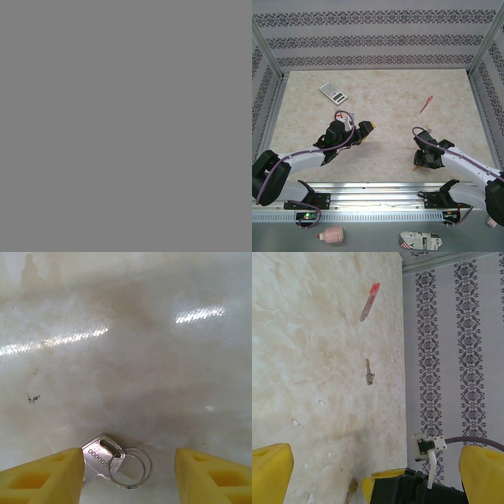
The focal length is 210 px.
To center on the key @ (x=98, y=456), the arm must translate left.
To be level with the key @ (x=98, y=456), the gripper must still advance 1.6 centimetres.
